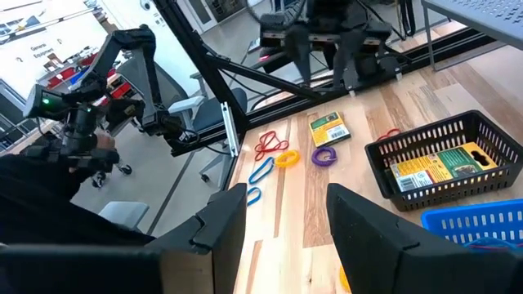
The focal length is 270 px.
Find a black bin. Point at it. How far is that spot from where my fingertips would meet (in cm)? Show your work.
Where the fingertips would meet: at (287, 193), depth ≈ 10.9 cm
Black bin: at (467, 127), depth ≈ 37.2 cm
Ahead = object depth − fingertip depth = 37.2 − 10.9 = 26.3 cm
Right of the fingertips ≈ 28.2 cm
Down from the fingertips ≈ -4.7 cm
Distance = √(ahead² + right² + down²) = √(26.3² + 28.2² + (-4.7)²) = 38.8 cm
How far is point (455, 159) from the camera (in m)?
0.366
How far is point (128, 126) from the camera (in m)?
4.260
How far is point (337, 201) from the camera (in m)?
0.092
